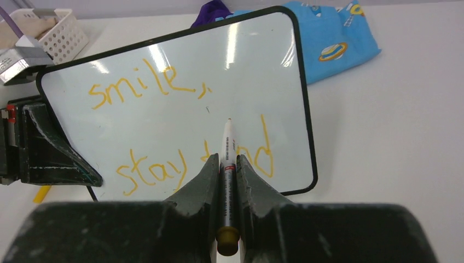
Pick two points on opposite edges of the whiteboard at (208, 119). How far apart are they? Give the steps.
Real size ≈ 29.1 cm
Endpoints: (80, 154), (307, 94)
Apparent size = √((307 - 80)² + (154 - 94)²) = 235 px
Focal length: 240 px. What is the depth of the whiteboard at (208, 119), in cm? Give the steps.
Depth = focal length · real size / apparent size = 240 · 29.1 / 235 = 29.7 cm
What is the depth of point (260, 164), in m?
0.29
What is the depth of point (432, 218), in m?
0.28
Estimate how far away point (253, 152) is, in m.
0.29
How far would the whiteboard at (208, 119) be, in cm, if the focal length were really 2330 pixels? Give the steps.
Depth = focal length · real size / apparent size = 2330 · 29.1 / 235 = 288.5 cm
